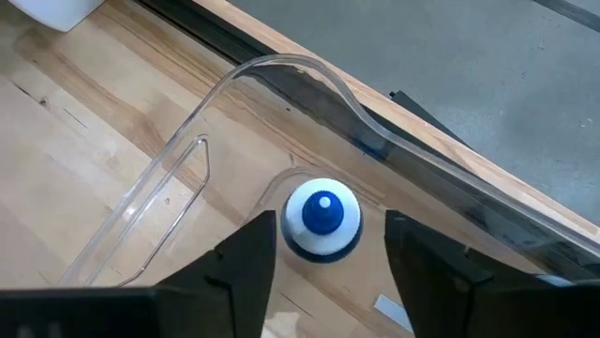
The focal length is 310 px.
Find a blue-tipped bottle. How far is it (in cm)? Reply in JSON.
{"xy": [322, 215], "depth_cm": 10.1}
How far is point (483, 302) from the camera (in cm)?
5.6
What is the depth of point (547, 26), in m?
1.146
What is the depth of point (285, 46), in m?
0.231
